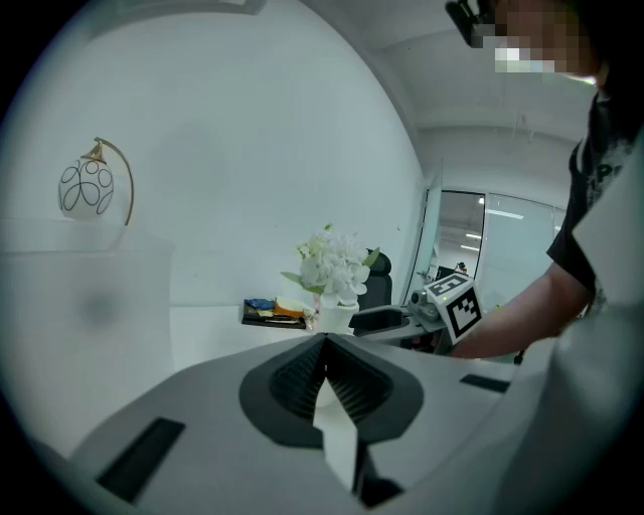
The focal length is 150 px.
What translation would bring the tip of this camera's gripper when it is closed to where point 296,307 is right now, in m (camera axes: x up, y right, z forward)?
(-0.122, -0.101, 0.411)

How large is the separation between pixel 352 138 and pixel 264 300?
0.935 m

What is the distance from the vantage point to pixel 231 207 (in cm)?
42.6

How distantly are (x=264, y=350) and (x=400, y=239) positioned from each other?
1715 millimetres

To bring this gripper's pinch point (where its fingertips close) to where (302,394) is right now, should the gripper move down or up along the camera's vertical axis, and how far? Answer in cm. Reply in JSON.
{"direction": "down", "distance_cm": 2.5}

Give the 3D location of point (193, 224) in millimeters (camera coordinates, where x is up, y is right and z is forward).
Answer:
(96, -373, 357)

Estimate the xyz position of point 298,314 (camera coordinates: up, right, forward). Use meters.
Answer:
(-0.191, -0.082, 0.493)

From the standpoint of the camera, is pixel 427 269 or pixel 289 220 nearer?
pixel 289 220

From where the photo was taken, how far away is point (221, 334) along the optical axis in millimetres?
333

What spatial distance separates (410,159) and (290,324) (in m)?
1.925

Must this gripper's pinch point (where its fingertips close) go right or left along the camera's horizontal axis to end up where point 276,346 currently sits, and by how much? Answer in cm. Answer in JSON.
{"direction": "left", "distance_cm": 3.6}

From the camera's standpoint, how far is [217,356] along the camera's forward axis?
0.260 metres

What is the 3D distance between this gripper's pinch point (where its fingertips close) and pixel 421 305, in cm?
18.3

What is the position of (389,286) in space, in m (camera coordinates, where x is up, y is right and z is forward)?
(-0.205, 0.487, 1.039)

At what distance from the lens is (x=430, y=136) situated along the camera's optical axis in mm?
1721

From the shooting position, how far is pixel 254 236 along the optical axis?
499mm

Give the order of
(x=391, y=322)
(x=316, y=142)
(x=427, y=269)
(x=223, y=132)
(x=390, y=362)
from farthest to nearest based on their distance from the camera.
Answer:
1. (x=427, y=269)
2. (x=316, y=142)
3. (x=223, y=132)
4. (x=391, y=322)
5. (x=390, y=362)

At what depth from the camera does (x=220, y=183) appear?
382 mm

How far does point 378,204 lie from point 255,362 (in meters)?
1.164

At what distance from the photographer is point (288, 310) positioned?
0.484m

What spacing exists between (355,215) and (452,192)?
210.1 centimetres

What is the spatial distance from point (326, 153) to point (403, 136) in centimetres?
120.4

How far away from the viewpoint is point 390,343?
0.564 feet

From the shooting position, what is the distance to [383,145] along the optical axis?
95.1cm

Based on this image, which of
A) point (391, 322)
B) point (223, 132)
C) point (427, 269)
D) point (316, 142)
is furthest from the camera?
point (427, 269)

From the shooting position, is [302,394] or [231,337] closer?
[302,394]

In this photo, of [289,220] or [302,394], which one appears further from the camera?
[289,220]
